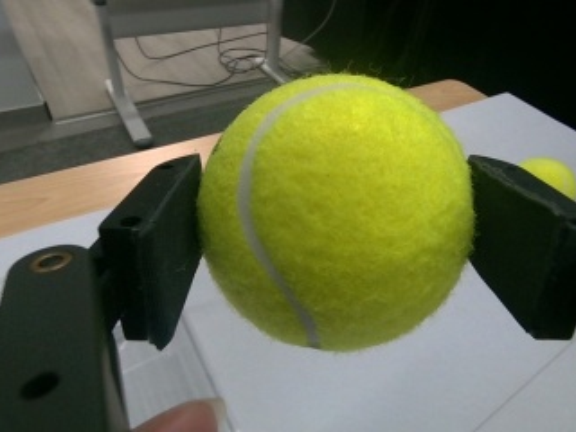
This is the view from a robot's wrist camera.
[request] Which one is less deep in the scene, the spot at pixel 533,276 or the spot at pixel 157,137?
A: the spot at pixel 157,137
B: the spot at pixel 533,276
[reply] B
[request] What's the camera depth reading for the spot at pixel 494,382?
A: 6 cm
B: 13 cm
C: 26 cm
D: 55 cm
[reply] C
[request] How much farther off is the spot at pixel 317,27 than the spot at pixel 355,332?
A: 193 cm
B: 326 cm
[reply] A
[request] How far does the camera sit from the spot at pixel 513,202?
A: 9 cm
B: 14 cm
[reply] A
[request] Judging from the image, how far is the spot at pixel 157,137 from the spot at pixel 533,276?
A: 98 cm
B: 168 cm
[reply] B
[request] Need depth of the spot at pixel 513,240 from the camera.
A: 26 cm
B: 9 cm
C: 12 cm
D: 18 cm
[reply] B
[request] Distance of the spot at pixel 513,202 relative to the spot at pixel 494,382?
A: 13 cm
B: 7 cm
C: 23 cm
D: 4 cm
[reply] C
